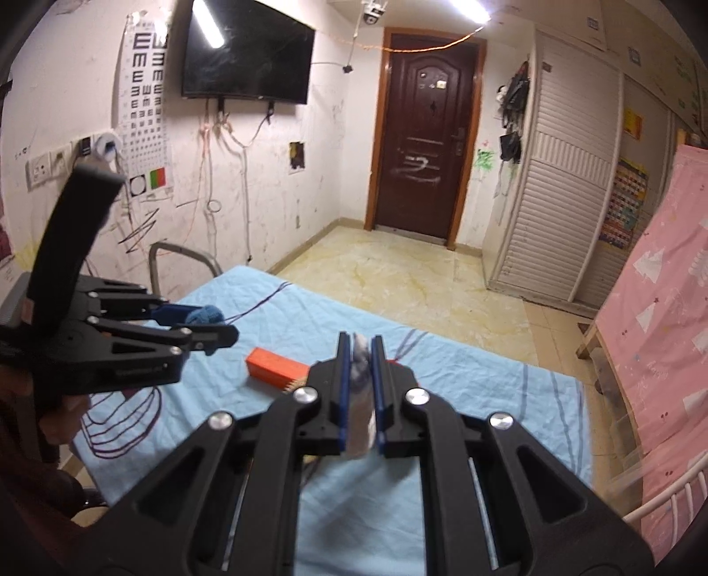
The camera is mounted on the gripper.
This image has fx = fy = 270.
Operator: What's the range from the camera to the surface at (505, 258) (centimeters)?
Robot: 176.9
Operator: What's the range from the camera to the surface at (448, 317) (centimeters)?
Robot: 159.7
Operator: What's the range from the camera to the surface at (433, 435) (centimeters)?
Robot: 6.1
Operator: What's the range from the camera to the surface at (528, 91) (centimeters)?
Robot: 117.9
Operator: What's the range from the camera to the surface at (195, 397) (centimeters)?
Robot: 22.3
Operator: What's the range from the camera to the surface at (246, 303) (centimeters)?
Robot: 36.6
